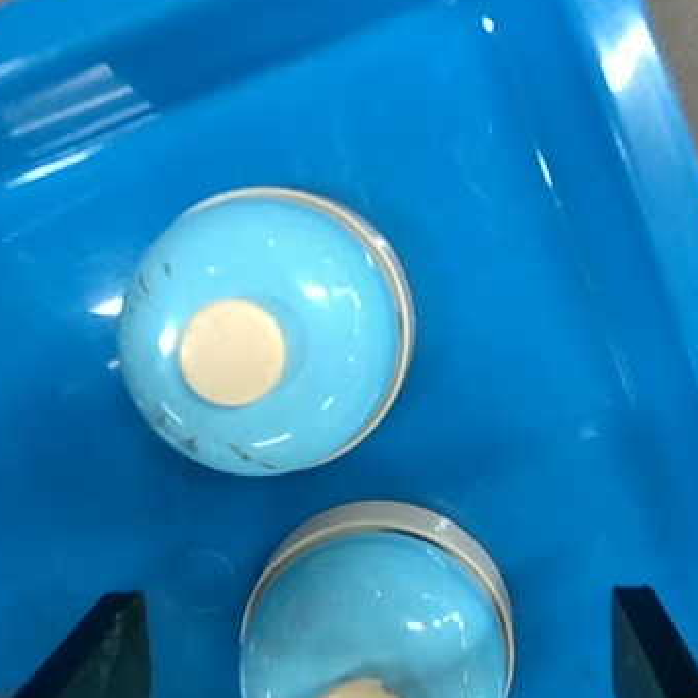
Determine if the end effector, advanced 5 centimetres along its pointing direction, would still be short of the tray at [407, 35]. no
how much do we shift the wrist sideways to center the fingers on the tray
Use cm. Seen from the wrist camera, the tray is offset from the fingertips by 0.6 centimetres right.
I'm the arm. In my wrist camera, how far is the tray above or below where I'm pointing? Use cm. On the wrist cam picture, the tray is away from where the fingers aim, vertically, by 12.1 centimetres up.
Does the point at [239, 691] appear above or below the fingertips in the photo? The point at [239, 691] appears below the fingertips in the photo.
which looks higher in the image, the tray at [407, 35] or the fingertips In the image, the tray at [407, 35] appears higher than the fingertips.
